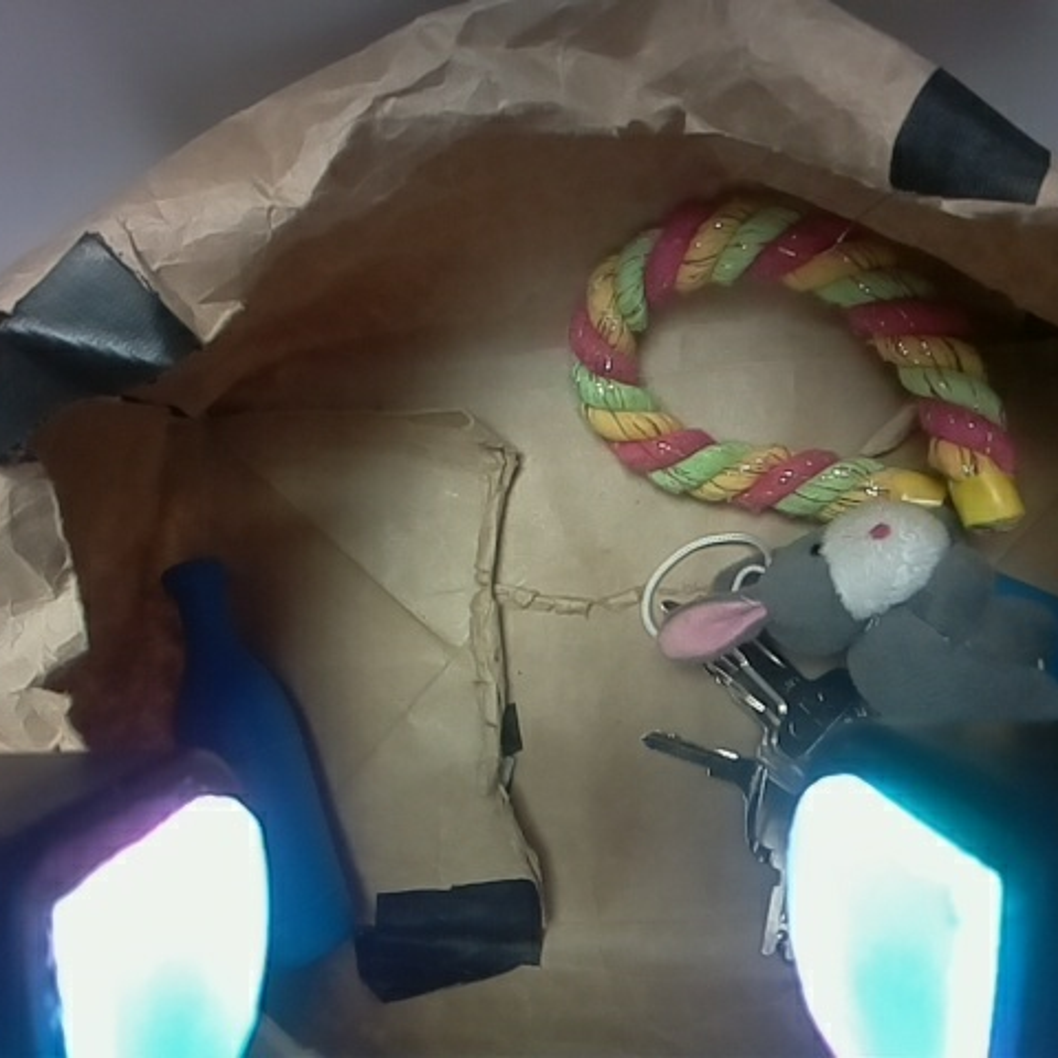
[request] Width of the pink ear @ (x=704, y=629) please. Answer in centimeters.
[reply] Roughly 1.2cm.
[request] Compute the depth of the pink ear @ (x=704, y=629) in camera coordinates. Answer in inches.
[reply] It's 6.5in away.
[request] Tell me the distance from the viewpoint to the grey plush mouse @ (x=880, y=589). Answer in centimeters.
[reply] 14.7cm.
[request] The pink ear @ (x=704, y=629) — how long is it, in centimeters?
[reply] About 2.2cm.
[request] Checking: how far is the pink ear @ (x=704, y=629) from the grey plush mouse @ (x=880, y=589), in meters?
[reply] It comes to 0.038m.
